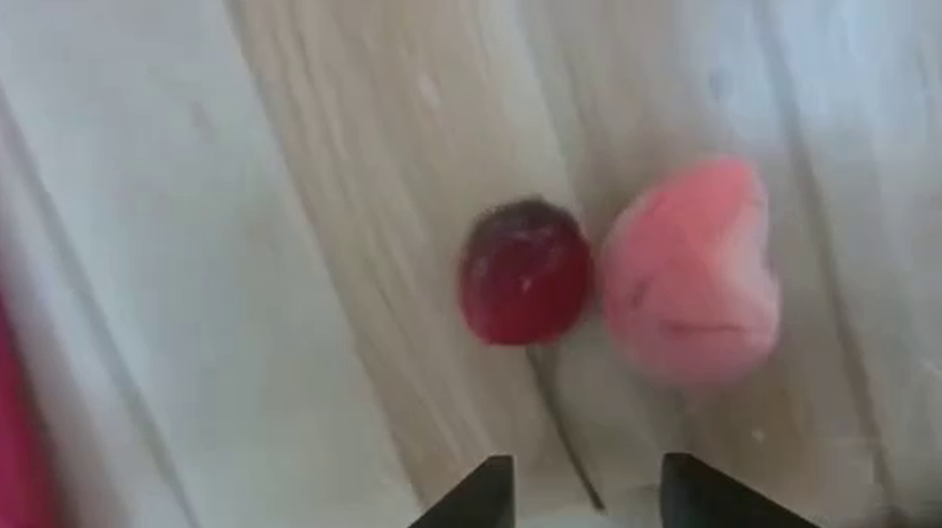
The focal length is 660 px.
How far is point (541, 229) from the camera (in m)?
0.098
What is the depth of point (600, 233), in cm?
10.4
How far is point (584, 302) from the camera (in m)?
0.103
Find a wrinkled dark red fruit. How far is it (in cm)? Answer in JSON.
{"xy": [527, 257], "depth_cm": 9.7}
